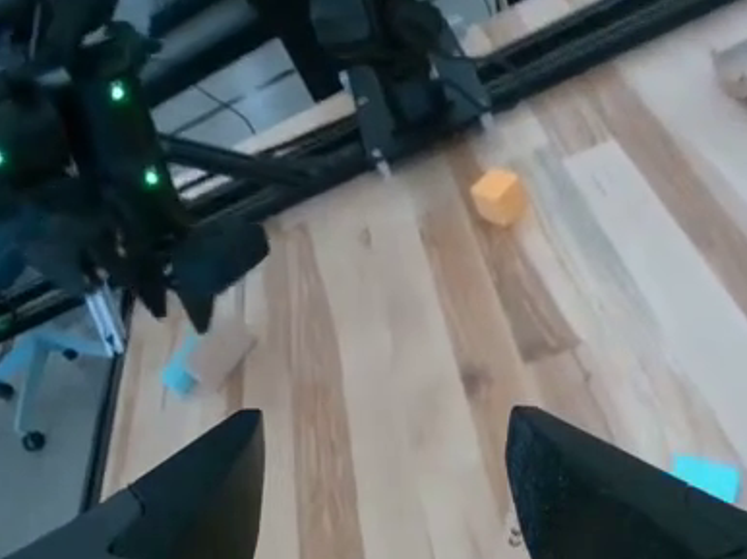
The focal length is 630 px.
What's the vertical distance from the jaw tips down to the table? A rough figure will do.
27 cm.
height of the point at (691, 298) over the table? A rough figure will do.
0 cm.
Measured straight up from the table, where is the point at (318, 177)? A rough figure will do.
2 cm.
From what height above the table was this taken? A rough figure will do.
36 cm.
